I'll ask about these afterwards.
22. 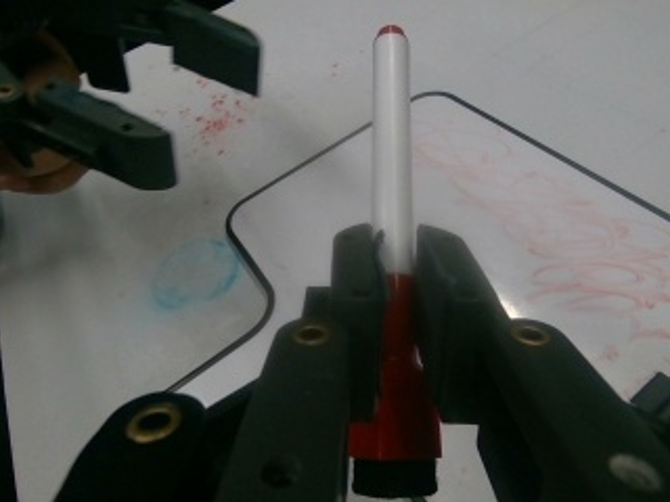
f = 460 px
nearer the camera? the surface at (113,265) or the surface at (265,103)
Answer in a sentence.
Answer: In the comparison between the surface at (113,265) and the surface at (265,103), the closer to the camera is the surface at (113,265).
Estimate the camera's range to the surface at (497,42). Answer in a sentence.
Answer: The image puts the surface at (497,42) at a depth of 31.0 centimetres.
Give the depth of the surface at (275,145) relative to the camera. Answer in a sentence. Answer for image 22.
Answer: The surface at (275,145) appears at a camera distance of 29.6 centimetres.
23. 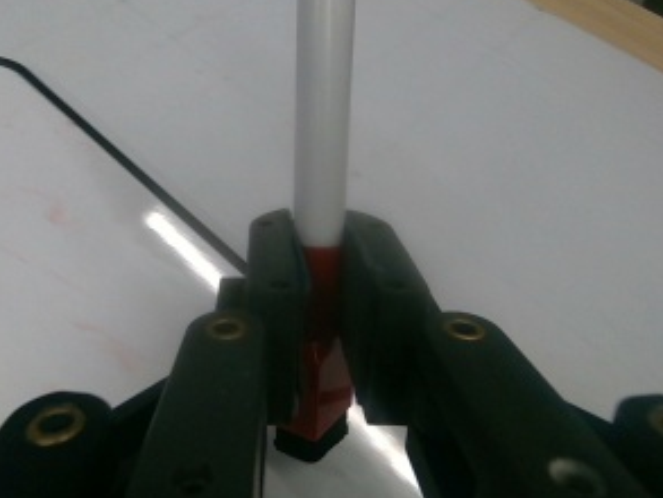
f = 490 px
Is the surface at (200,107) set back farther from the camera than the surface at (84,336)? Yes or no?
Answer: Yes
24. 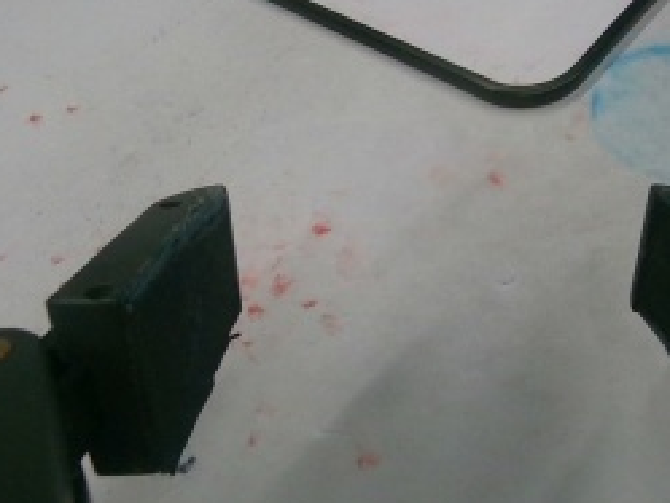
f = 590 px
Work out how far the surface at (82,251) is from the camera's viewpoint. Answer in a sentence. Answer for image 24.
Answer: The surface at (82,251) has a depth from the camera of 16.2 centimetres.
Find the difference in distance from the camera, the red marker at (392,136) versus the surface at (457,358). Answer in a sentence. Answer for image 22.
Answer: Taking the surface at (457,358) as the reference, the red marker at (392,136) is farther away by 5.9 centimetres.
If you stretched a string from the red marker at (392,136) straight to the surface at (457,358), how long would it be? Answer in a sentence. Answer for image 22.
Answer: The estimated distance from the surface at (457,358) to the red marker at (392,136) is 7.9 centimetres.
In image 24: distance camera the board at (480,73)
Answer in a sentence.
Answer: In camera coordinates, the board at (480,73) has a depth of 16.1 centimetres.
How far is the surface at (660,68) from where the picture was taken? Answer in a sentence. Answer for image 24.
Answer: The surface at (660,68) is at a depth of 15.1 centimetres.
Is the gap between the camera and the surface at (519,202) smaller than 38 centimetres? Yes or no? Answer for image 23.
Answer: Yes
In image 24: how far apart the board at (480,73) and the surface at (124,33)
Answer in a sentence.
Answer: The board at (480,73) and the surface at (124,33) are 12.7 centimetres apart.
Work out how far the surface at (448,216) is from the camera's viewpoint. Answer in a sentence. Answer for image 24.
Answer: The surface at (448,216) appears at a camera distance of 14.2 centimetres.
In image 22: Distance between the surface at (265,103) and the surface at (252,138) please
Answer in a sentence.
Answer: Taking depth into account, the surface at (265,103) and the surface at (252,138) are 3.9 centimetres apart.
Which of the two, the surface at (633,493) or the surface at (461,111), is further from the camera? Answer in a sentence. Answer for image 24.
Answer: Depth comparison of the surface at (633,493) and the surface at (461,111): the farther is the surface at (461,111).
